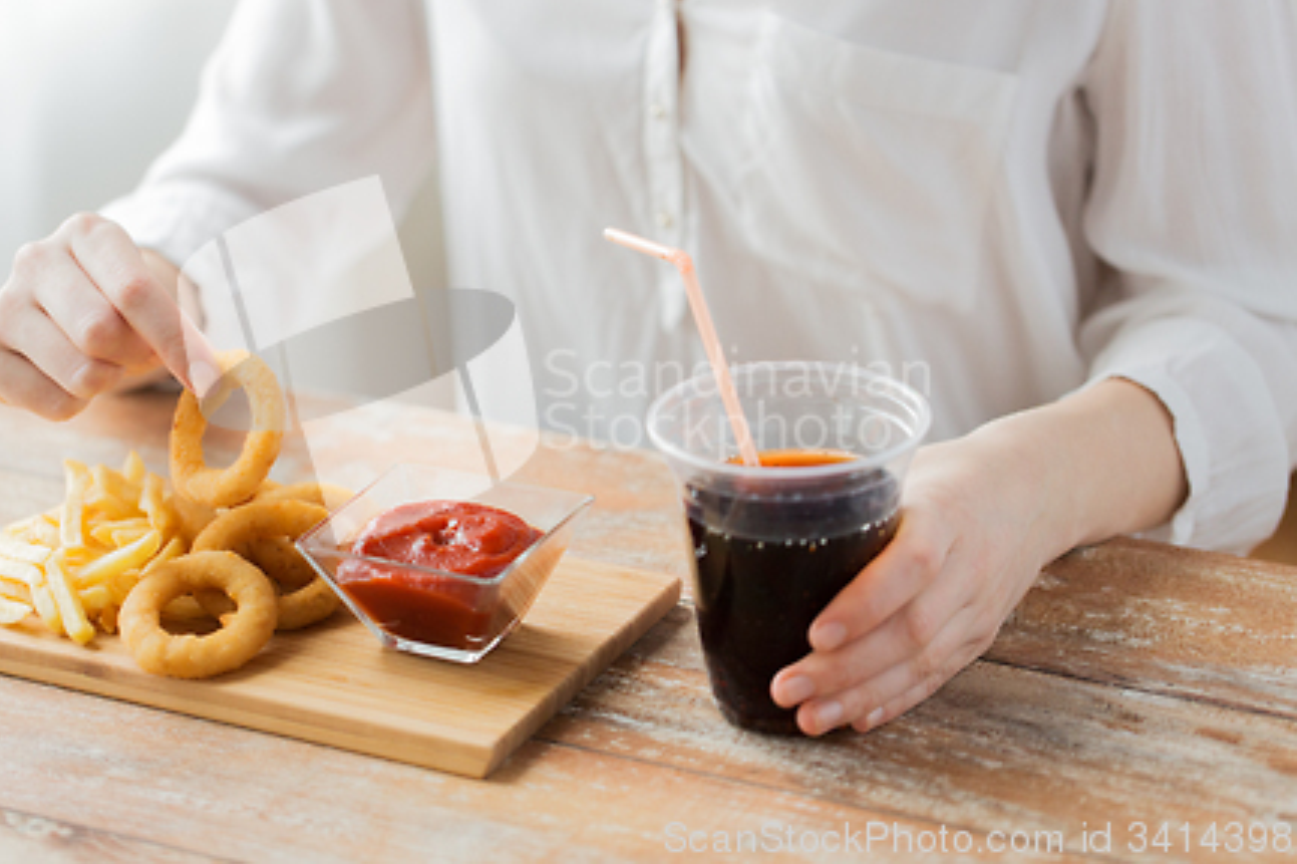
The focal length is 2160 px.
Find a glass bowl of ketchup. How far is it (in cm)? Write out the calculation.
Location: (443, 558)
Edge pixels: (317, 570), (570, 540)
Size in the image = sqrt((570 - 317)**2 + (570 - 540)**2) = 255 px
True size ~ 8.8 cm
Distance = focal length * true size / size in the image = 2160 * 8.8 / 255 = 74.5 cm
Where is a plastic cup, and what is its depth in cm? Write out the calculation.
Location: (783, 510)
Edge pixels: (729, 717), (820, 362)
Size in the image = sqrt((820 - 729)**2 + (717 - 362)**2) = 366 px
True size ~ 11.9 cm
Distance = focal length * true size / size in the image = 2160 * 11.9 / 366 = 70.2 cm
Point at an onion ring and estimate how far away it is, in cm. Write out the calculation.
Location: (212, 645)
Edge pixels: (121, 636), (275, 597)
Size in the image = sqrt((275 - 121)**2 + (636 - 597)**2) = 159 px
True size ~ 5.6 cm
Distance = focal length * true size / size in the image = 2160 * 5.6 / 159 = 76.1 cm
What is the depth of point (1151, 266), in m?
0.966
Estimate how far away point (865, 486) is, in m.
0.688
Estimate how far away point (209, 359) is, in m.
0.803
